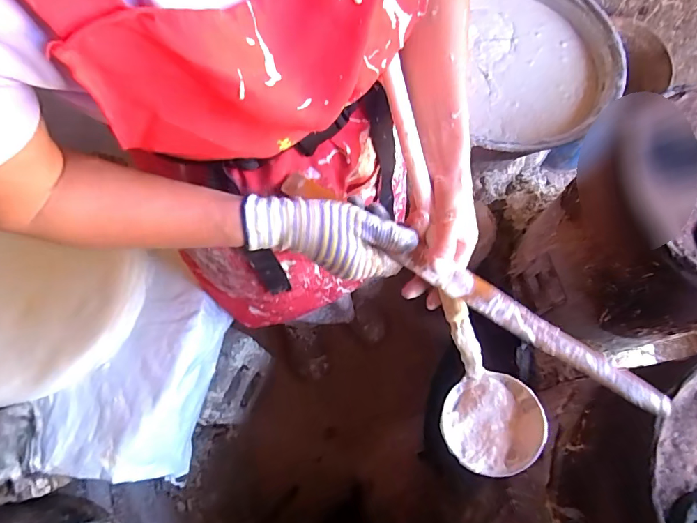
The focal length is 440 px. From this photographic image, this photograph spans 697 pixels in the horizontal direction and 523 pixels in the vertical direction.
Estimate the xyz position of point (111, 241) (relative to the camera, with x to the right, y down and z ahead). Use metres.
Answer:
(-0.191, -0.016, 0.373)

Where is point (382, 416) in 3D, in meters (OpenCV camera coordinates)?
(0.102, 0.454, 1.270)

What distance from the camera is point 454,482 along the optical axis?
3.681 feet

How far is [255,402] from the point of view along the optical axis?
1.270 metres

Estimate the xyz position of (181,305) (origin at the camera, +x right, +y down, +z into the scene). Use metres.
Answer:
(-0.274, 0.073, 0.752)

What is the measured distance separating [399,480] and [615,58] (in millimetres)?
1225

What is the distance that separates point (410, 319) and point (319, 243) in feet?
3.217

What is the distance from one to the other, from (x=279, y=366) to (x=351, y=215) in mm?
985

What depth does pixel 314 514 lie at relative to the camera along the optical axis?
1.186 metres

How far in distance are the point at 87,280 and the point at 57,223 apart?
42.9 cm

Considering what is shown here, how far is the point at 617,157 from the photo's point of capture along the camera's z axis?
0.688m

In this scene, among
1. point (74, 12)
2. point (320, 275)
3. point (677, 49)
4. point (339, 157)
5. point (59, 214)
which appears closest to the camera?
point (74, 12)

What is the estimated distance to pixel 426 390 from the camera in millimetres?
1300

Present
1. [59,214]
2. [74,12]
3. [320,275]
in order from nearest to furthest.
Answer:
[74,12] < [59,214] < [320,275]

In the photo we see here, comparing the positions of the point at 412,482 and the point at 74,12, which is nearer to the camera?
the point at 74,12

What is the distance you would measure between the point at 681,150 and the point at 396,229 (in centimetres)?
50.8

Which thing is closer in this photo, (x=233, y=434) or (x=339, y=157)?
(x=339, y=157)

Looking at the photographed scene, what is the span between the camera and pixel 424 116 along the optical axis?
0.429 m

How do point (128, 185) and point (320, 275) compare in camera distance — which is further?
point (320, 275)

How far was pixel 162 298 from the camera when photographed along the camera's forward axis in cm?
75.7

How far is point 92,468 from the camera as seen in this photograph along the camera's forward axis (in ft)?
2.181

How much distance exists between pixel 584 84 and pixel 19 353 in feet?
4.064

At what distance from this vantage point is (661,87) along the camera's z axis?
1.338 m
